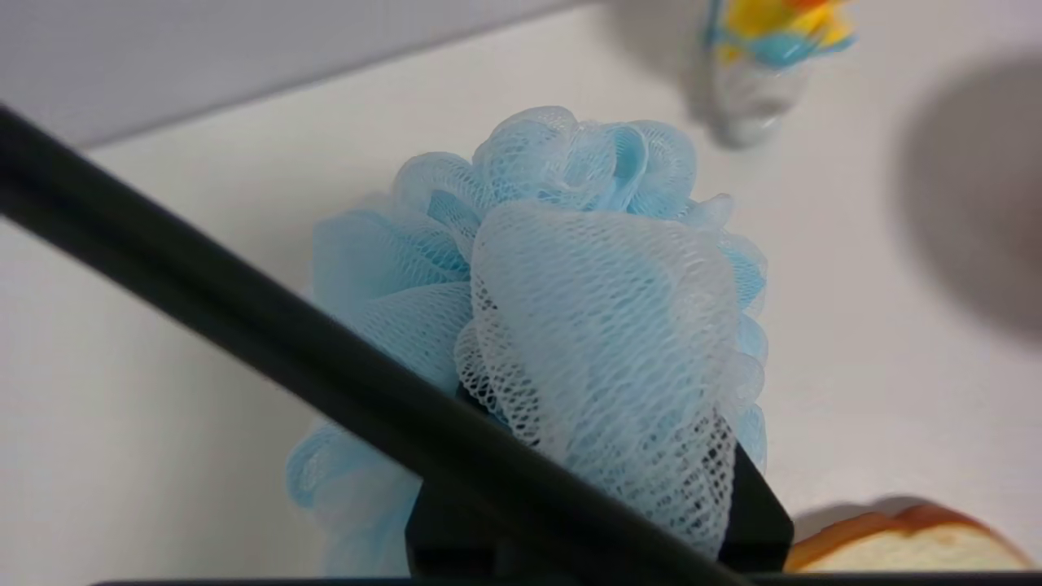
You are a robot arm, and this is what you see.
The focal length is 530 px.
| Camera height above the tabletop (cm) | 26.6 |
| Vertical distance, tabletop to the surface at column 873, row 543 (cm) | 2.1 |
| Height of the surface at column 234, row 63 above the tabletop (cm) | 2.6 |
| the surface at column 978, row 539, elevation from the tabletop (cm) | 2.0 |
